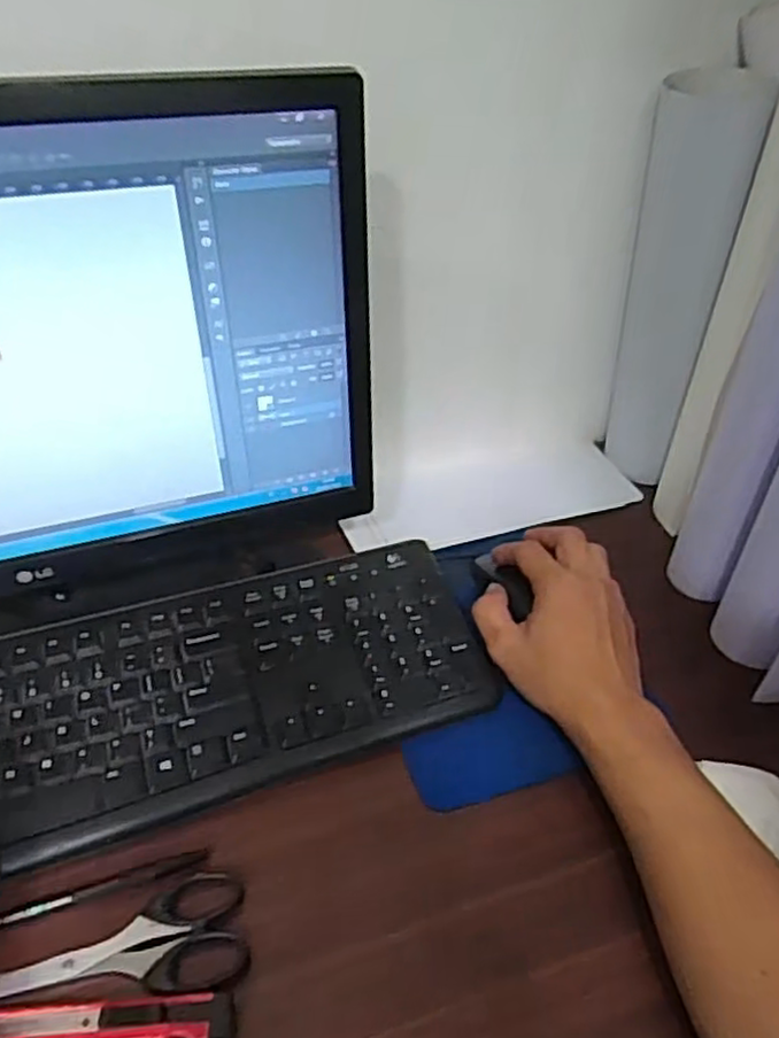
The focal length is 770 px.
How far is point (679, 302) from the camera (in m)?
0.59
